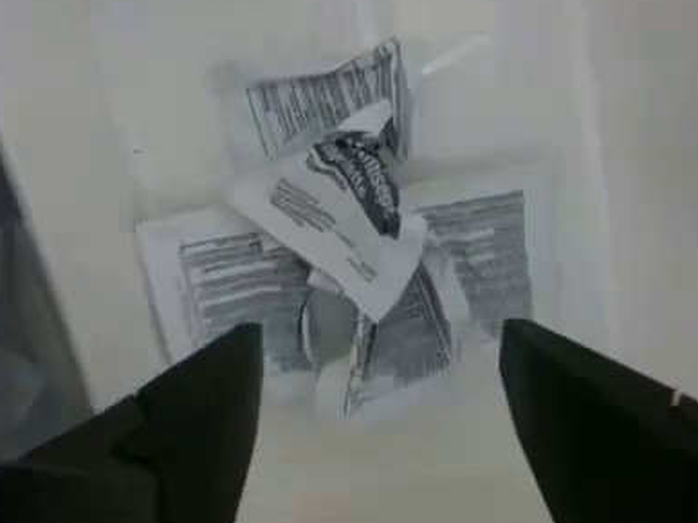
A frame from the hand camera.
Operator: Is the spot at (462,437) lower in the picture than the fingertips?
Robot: yes
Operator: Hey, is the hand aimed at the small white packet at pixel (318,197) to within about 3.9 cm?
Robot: yes
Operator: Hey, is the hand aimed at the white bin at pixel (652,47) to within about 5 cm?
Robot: no
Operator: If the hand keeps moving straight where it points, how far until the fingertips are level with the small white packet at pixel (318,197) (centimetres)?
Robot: 4.4 cm
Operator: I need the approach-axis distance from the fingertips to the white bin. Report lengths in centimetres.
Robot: 5.9 cm
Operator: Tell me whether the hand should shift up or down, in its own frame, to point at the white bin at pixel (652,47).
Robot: up
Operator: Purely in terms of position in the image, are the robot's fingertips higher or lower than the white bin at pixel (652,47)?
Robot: lower
